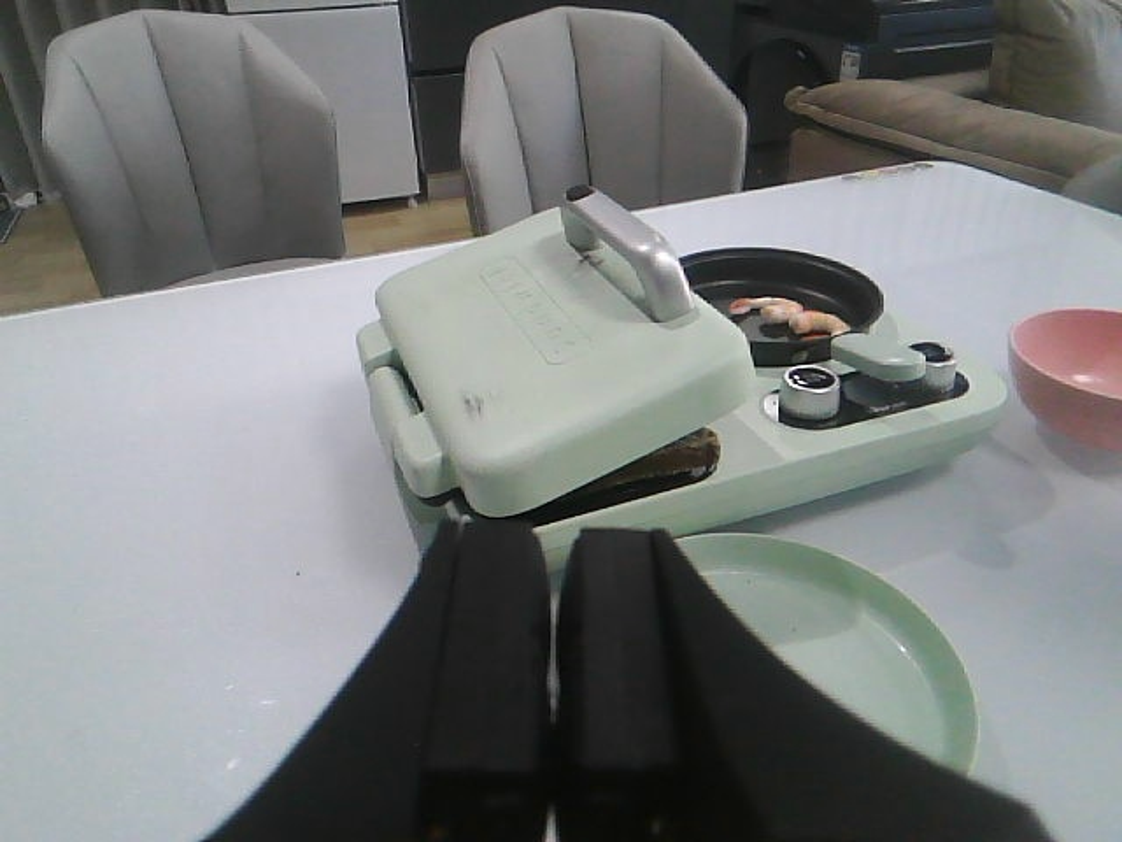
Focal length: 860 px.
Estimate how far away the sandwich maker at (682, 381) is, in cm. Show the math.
Physical span ≈ 17.4 cm
Opposite edges: (637, 217), (722, 523)
Span in pixels = sqrt((722 - 637)^2 + (523 - 217)^2) = 318 px
Distance = focal length * physical span / span in pixels = 860 * 17.4 / 318 = 47.1 cm
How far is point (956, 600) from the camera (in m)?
0.46
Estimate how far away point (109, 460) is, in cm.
59.4
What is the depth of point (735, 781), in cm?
6.6
